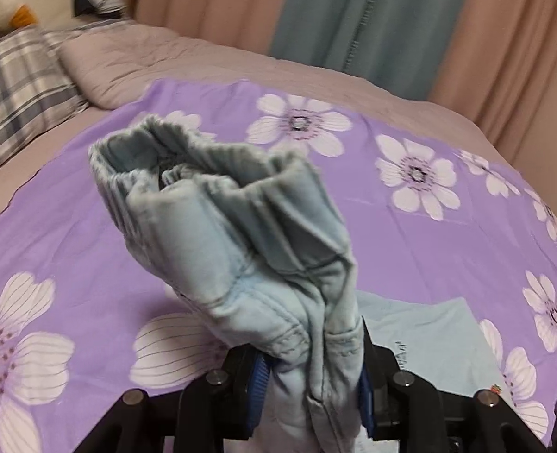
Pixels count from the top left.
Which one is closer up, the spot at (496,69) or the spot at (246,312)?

The spot at (246,312) is nearer.

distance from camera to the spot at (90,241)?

Around 300 millimetres.

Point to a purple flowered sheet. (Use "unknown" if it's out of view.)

(475,246)

